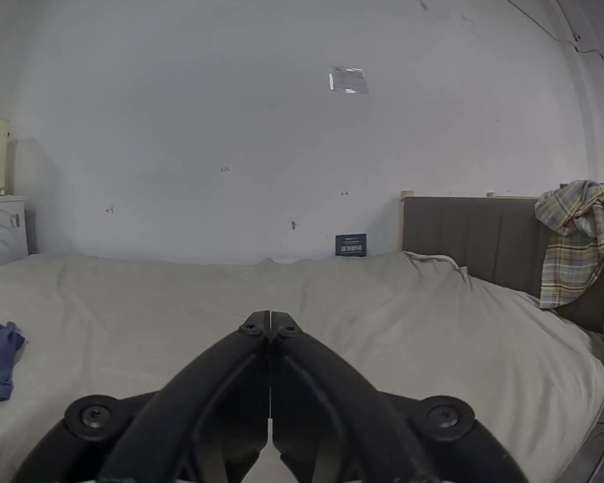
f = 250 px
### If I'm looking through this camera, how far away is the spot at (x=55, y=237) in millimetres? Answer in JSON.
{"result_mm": 1003}

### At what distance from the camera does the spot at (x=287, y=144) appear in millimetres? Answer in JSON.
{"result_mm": 1185}

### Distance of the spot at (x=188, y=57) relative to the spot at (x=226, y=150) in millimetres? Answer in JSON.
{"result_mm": 594}

